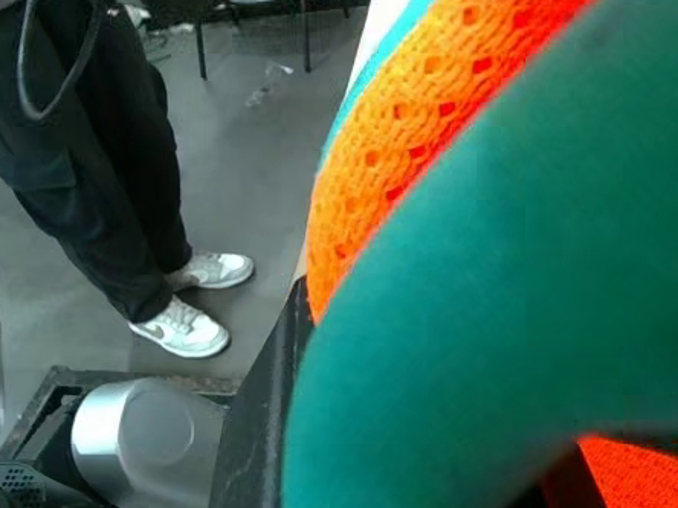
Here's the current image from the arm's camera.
Input: how far is it the teal shoulder strap seen at [573, 301] to point [272, 340]
Output: 4.2 cm.
Input: Can you estimate how far point [148, 344] is from point [69, 501]?
Output: 94.4 cm.
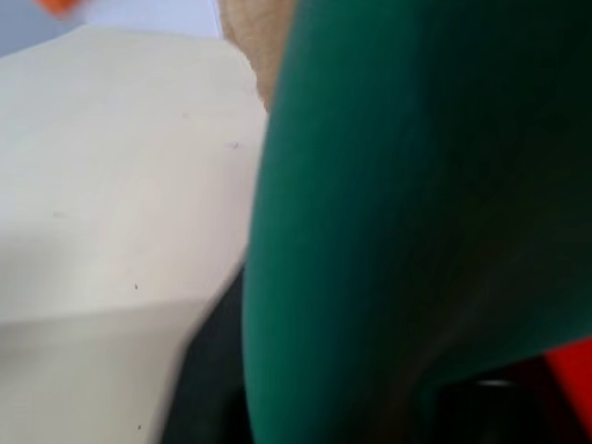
Input: how far is it point [346, 242] to point [385, 187]
Output: 0.8 cm.
Input: Can you estimate how far point [346, 78] is from point [324, 263]?
Output: 2.6 cm.
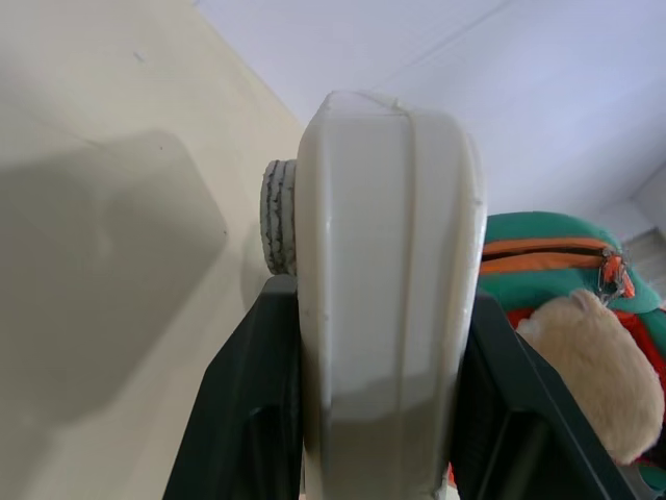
Input: how far is it point [443, 135] to point [317, 250]
Output: 2.7 cm.
Input: Can you estimate how far point [393, 453] is from the box seen at [389, 261]?
Output: 3.3 cm.
